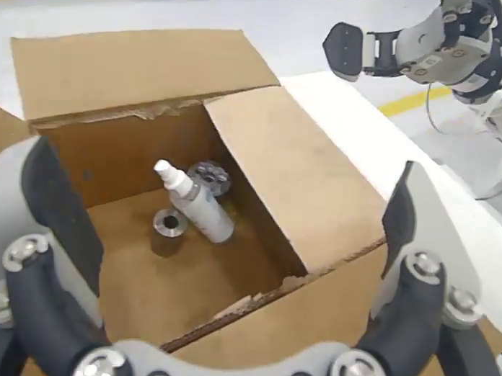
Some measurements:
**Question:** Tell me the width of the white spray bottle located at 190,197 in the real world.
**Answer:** approx. 39mm

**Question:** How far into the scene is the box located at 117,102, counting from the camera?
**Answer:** approx. 362mm

